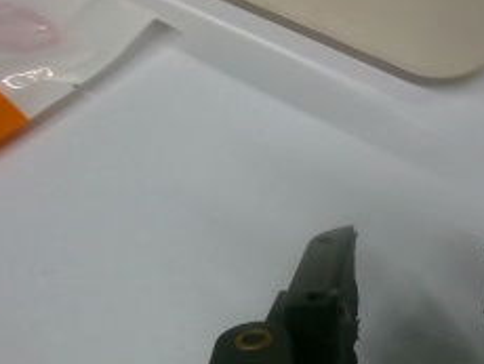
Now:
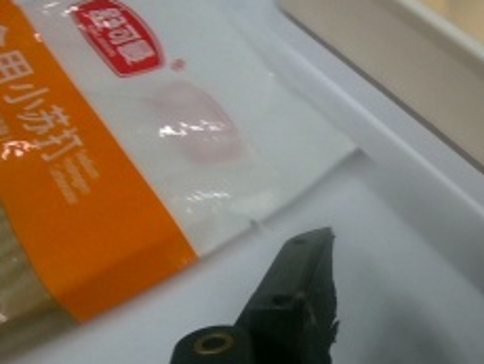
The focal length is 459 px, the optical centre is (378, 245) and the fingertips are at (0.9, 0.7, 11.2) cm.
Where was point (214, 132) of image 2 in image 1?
[35, 33]
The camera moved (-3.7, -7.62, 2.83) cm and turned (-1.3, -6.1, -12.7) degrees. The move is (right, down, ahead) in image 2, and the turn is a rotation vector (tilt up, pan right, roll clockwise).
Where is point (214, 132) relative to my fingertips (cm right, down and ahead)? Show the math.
In image 1: (35, 33)
Lens distortion: small
Without the rotation = (35, 33) rotated by (1.3, 6.1, 12.7) degrees = (153, -27)
Disparity in y = -27 - 132 = -159 px
Pixels from centre = -27 - 245 = -272 px
Depth = (focal length · move down - pixels from centre · move ahead) / disparity = (459 · (-7.62) - (-272) · 2.83) / (-159) = (-3497.58 - (-769.76)) / (-159) = -2727.82 / (-159) = 17.2 cm
Right of the camera = (x - centre x) · depth / focal length = (214 - 378) · 17.2 / 459 = -6.1 cm
Down from the camera = (y - centre y) · depth / focal length = (132 - 245) · 17.2 / 459 = -4.2 cm
Offset = (right, down, depth) - fingertips = (-6.1, -4.2, 17.2) - (0.9, 0.7, 11.2) = (-7.0, -4.9, 6.0) cm
If I closed now, would that point be between the fingertips? no
